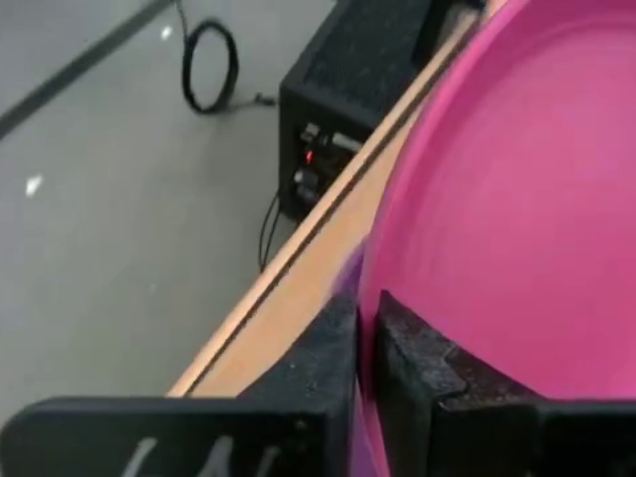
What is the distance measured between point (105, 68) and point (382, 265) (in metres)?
1.58

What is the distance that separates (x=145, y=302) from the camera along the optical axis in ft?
3.71

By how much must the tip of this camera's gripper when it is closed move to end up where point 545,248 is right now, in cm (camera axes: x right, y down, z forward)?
(5.4, -1.7, 1.2)

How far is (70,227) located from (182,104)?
50.5 centimetres

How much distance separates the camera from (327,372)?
0.07 m

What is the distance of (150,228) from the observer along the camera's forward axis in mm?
1204

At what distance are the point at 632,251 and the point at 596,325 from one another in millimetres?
26

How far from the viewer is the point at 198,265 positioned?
1180 millimetres

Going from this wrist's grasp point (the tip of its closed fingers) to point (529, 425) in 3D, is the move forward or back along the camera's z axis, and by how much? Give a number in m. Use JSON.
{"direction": "back", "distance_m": 0.073}

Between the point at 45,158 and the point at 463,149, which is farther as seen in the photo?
the point at 45,158

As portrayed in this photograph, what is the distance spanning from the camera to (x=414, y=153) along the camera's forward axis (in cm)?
9.5

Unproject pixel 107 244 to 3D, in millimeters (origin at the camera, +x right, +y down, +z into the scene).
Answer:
(-575, 16, 1178)

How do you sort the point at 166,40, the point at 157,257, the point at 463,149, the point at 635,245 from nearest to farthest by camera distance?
the point at 463,149 < the point at 635,245 < the point at 157,257 < the point at 166,40

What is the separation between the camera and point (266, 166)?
4.304 ft

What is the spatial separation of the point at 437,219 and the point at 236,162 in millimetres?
1250

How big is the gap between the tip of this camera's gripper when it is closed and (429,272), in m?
0.02

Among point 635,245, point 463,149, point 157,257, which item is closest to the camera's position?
point 463,149

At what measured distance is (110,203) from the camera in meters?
1.22

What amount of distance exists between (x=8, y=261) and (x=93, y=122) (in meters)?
0.47

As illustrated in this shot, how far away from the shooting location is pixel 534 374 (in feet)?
0.42

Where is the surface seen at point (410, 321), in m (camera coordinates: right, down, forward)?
(0.018, 0.016, 0.084)

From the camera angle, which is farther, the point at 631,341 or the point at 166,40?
the point at 166,40

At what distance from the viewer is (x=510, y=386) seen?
0.197 ft

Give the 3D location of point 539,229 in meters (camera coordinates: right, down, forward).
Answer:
(0.063, -0.002, 0.120)

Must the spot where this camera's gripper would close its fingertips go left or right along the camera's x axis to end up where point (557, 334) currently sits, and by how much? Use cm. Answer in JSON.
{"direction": "right", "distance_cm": 6.1}

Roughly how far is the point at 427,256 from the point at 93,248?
4.059ft

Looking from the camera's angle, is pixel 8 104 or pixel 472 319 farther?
pixel 8 104
